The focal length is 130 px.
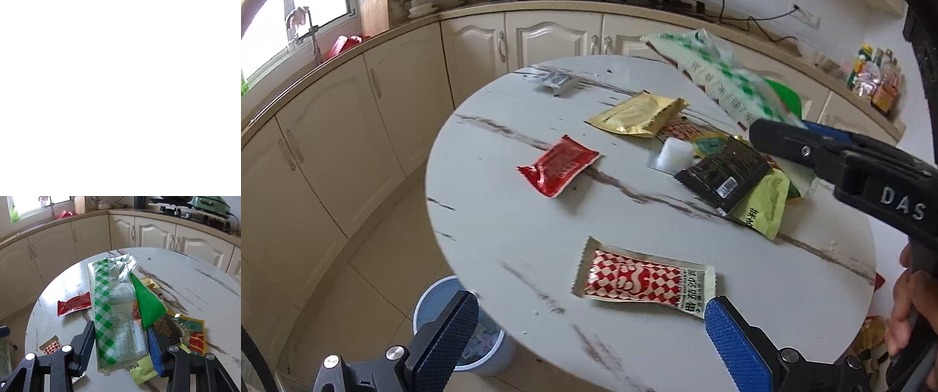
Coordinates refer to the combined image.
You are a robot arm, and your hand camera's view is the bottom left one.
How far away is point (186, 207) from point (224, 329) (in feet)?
3.245

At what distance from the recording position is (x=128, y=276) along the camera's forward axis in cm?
12.6

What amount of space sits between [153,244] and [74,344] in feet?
3.372

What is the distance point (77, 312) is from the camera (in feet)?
0.775

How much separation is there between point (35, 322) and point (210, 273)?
47.6 centimetres

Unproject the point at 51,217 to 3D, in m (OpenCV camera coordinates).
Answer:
(-0.869, -0.960, 1.225)

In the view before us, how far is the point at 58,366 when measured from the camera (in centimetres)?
5.7

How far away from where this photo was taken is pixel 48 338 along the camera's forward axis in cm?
19.1

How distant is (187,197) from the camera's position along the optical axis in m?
0.705

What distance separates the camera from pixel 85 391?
0.420 feet

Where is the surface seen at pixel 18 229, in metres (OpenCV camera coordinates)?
(-1.248, -0.788, 1.049)

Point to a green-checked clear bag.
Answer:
(108, 307)

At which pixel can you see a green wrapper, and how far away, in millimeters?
(147, 307), 106 millimeters

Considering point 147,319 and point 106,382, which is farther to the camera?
point 106,382

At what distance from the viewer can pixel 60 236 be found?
3.407 ft

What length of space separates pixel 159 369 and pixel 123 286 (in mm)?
78

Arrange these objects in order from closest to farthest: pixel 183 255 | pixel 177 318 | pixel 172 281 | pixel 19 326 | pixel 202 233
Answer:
pixel 177 318 < pixel 172 281 < pixel 183 255 < pixel 202 233 < pixel 19 326

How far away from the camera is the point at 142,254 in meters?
0.421

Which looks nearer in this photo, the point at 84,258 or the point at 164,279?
the point at 164,279
